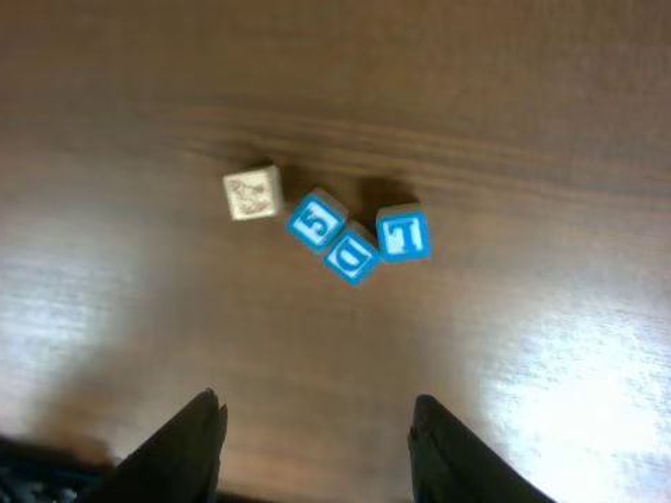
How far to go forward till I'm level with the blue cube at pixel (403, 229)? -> 0.183 meters or so.
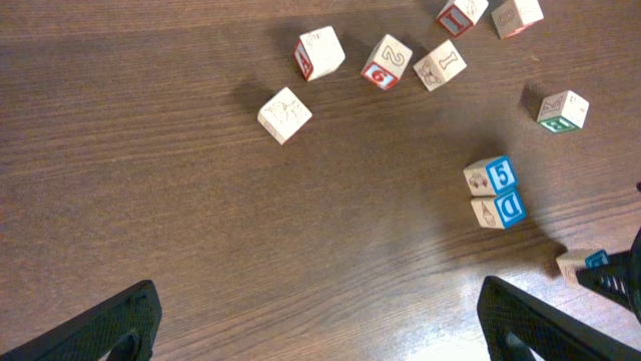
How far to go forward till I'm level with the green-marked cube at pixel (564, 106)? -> 0.266 meters or so.
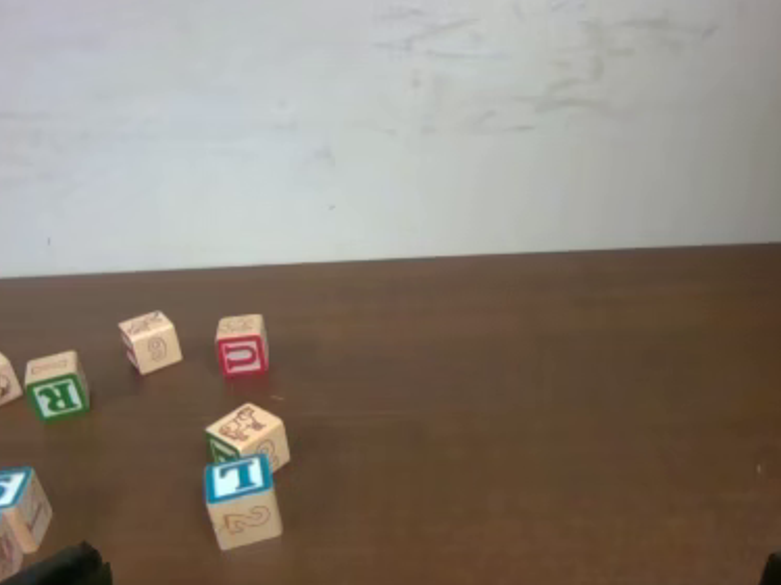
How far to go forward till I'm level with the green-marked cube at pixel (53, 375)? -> 0.297 meters or so.
